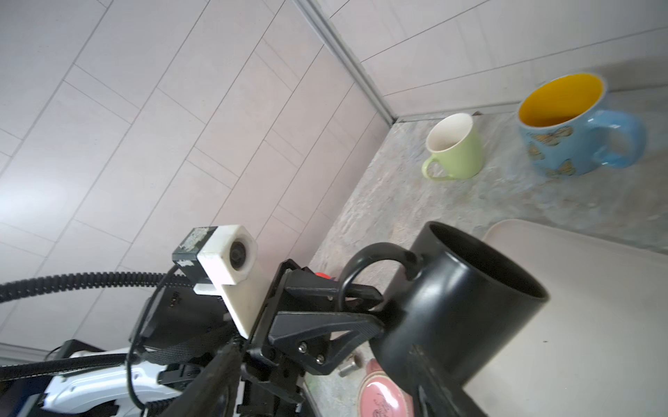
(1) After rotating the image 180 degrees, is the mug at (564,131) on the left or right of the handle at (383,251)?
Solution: Left
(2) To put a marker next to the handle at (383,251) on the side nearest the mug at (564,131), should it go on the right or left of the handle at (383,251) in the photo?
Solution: Right
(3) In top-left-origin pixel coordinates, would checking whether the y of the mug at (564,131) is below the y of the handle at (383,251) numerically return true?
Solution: Yes
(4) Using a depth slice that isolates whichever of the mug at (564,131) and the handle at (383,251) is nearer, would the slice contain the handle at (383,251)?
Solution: Yes
